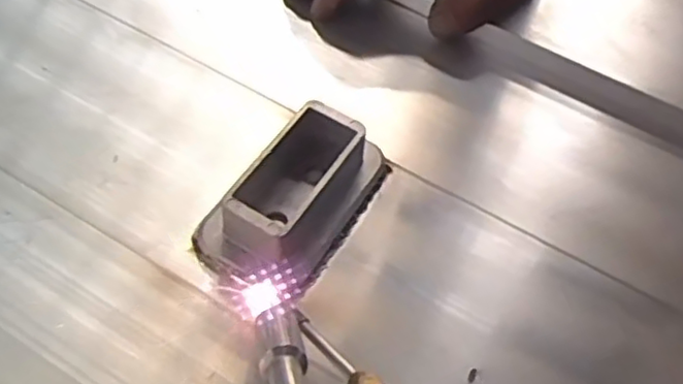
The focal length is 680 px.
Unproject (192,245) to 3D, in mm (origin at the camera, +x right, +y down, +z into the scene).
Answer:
(-70, 25, 321)

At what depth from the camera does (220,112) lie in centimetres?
36.3

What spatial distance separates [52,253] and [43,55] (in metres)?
0.13

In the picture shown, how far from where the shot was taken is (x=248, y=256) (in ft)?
1.03

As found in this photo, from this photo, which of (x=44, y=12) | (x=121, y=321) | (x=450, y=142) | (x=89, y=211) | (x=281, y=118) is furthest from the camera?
(x=450, y=142)

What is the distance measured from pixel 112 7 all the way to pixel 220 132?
0.12 meters

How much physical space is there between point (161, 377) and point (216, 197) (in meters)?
0.09

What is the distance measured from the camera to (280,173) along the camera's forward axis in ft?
1.13

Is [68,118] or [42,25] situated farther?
[42,25]

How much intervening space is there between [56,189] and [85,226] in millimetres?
28

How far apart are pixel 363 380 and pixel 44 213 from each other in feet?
0.57

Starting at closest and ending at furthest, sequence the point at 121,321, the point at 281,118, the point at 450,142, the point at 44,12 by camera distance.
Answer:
the point at 121,321 → the point at 281,118 → the point at 44,12 → the point at 450,142

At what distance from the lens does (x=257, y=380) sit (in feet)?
0.94

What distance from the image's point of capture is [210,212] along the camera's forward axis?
0.33 meters

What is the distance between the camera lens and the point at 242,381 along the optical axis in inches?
11.26

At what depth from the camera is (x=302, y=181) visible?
34.1 centimetres

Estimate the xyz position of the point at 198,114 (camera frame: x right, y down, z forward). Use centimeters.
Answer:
(-7.6, -4.1, 36.2)

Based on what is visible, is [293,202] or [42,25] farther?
[42,25]

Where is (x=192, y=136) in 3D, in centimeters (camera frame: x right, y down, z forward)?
(-7.7, -2.9, 35.4)

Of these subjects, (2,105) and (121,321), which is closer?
(121,321)

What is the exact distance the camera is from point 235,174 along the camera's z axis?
34.5 cm

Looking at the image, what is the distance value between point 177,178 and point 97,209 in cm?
4.1

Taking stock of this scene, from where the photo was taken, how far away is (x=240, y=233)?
1.051 feet
